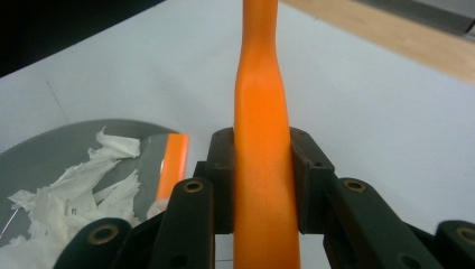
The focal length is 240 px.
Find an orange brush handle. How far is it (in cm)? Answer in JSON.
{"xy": [266, 230], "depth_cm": 7.8}
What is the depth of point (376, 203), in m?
0.063
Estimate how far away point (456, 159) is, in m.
0.182
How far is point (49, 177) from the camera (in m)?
0.195
